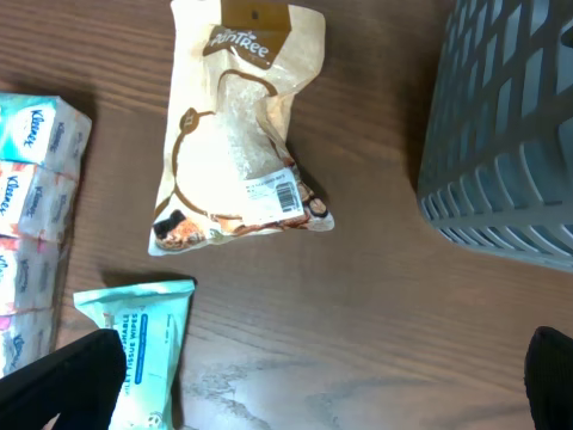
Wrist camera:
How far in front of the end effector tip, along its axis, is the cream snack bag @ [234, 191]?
22.1 centimeters.
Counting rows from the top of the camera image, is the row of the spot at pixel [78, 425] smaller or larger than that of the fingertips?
Larger.
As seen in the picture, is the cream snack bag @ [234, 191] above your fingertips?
Yes.
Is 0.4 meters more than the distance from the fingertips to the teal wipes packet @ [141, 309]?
Yes.
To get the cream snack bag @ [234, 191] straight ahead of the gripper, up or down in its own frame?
Down.
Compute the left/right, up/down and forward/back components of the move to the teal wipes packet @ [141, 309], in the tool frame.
12.6 centimeters to the left / 12.2 centimeters down / 16.2 centimeters forward.
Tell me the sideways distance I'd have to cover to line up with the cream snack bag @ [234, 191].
5.9 centimeters to the left.
